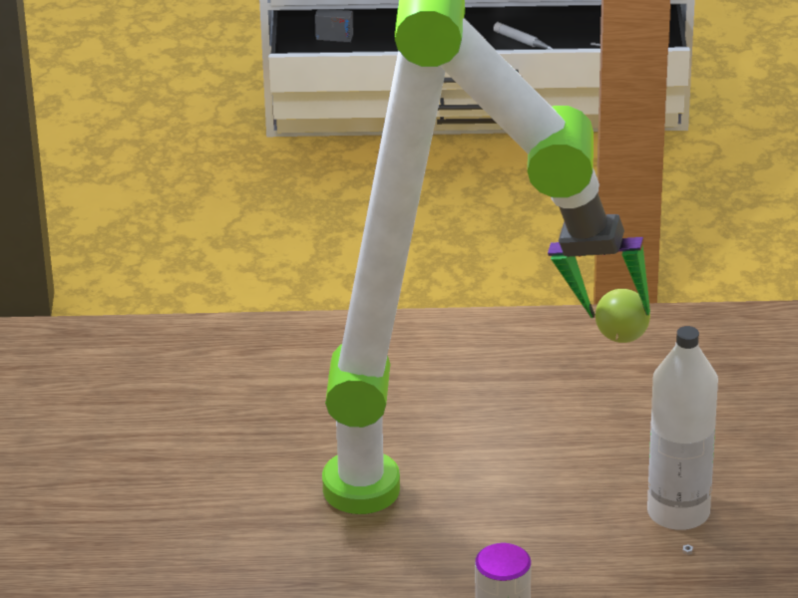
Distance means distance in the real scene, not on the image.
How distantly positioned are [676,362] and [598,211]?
0.874 ft

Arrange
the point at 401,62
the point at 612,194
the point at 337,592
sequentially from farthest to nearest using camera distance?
the point at 612,194, the point at 337,592, the point at 401,62

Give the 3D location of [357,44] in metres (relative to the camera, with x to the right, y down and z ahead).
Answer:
(-0.083, -0.510, 5.982)

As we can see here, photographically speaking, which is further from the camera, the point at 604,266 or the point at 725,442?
the point at 604,266

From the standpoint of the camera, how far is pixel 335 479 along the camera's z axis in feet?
13.770

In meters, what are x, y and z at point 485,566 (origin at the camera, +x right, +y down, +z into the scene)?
(0.114, 0.352, 3.934)

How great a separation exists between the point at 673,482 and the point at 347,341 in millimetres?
491

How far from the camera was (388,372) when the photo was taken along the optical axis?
4126mm

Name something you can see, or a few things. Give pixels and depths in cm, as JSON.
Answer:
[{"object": "bottle", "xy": [682, 436], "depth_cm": 405.3}]

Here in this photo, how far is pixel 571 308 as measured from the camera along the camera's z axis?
456.8cm

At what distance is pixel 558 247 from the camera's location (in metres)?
3.954

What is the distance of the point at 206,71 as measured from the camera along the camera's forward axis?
6.321m

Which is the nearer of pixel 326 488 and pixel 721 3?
pixel 326 488

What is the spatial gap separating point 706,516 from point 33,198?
69.44 inches

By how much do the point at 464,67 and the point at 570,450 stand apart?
2.500 ft

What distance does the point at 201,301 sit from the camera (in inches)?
223.05

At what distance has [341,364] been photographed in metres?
4.078

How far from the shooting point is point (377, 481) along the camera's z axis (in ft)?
13.754
